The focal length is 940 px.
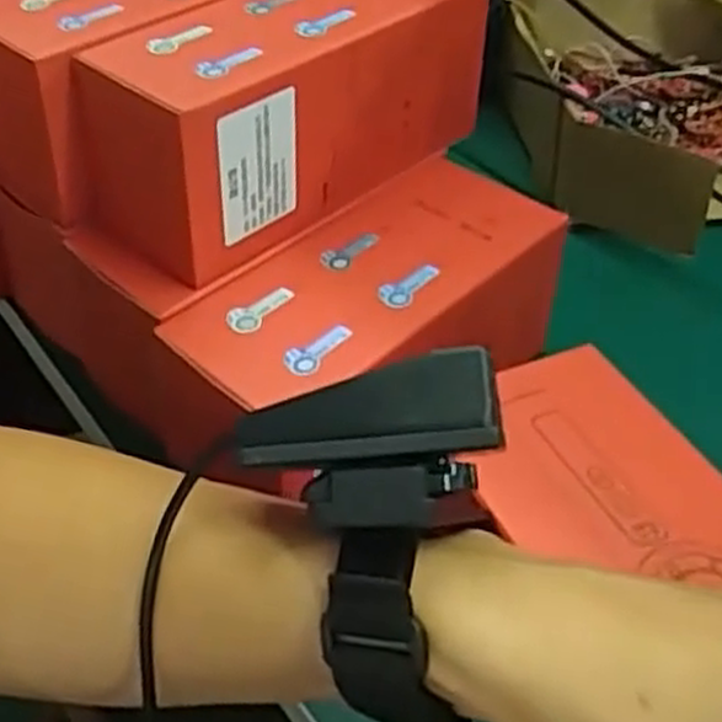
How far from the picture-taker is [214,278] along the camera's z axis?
39.0cm

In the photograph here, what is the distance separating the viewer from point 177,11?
40.3cm

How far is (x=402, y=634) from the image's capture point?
24.8 centimetres

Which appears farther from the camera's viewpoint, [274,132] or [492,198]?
[492,198]

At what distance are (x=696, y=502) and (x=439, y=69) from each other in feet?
0.70

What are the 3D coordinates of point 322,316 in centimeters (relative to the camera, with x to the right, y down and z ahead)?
(-1.6, -1.9, 38.9)

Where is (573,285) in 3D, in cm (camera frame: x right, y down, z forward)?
(12.5, -4.7, 57.7)

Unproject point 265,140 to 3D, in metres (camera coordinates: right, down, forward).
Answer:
(-0.039, -0.090, 0.374)

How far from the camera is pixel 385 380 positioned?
25.8 cm

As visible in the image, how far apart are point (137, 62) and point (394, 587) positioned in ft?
0.77

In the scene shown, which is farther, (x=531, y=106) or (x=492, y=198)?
(x=531, y=106)

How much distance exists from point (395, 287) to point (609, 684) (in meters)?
0.20

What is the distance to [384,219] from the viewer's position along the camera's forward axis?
432 millimetres

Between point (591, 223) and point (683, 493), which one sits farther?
point (591, 223)

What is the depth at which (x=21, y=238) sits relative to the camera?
446 millimetres

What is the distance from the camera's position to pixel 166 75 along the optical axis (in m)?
0.36

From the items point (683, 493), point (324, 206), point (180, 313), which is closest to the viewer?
point (683, 493)

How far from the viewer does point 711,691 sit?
0.766 feet

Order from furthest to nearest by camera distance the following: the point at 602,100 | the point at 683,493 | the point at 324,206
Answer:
1. the point at 602,100
2. the point at 324,206
3. the point at 683,493

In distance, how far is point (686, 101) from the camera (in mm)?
623

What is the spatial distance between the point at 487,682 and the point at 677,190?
0.35 m

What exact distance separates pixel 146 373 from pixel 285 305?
0.07 metres

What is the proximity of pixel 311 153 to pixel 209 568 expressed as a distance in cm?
19.4
